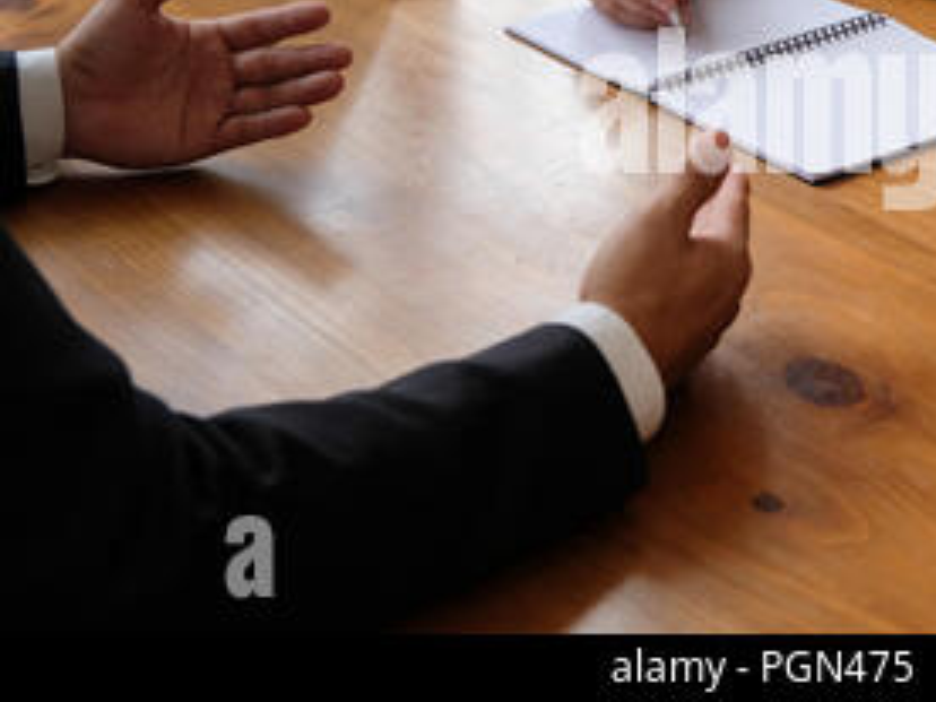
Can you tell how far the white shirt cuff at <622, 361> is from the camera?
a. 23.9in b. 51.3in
b.
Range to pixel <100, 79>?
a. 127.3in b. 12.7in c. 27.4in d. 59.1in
d.
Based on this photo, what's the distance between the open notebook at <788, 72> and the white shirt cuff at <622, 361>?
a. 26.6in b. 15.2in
b.
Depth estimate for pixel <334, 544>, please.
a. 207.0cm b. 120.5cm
b.
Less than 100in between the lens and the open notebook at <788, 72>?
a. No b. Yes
b.
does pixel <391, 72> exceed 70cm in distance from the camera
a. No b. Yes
b.
